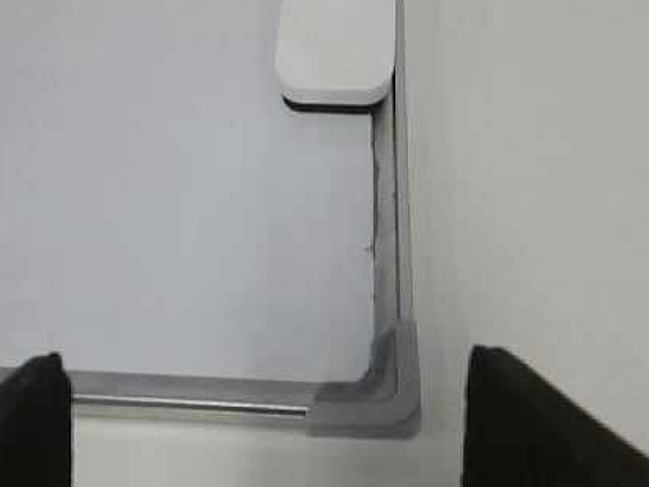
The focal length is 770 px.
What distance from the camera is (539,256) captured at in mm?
369

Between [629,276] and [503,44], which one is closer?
[629,276]

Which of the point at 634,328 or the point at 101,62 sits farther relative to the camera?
the point at 101,62

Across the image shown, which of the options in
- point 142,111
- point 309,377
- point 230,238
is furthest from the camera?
point 142,111

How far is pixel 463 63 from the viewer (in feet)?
1.41

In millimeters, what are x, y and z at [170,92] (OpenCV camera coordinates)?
(-82, -81, 410)

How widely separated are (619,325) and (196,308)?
0.19 metres

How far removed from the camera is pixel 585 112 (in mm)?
413

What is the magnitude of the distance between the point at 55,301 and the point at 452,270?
0.18 m

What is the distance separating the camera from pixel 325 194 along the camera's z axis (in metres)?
0.38

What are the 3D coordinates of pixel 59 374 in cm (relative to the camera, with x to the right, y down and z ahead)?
(-3.8, 1.9, 10.8)

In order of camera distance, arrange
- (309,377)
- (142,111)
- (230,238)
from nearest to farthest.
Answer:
(309,377), (230,238), (142,111)

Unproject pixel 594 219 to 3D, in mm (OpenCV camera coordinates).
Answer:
(128, -11, 379)

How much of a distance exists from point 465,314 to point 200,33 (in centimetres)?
21.6

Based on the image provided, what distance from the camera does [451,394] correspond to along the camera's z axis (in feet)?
1.09

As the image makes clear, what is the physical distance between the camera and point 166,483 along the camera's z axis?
31.2 centimetres

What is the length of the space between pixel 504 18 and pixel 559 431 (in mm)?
391

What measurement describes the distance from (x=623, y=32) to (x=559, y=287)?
170 mm

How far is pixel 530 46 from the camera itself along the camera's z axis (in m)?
0.44

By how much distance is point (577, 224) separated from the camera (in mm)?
378

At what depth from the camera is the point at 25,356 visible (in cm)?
33.1
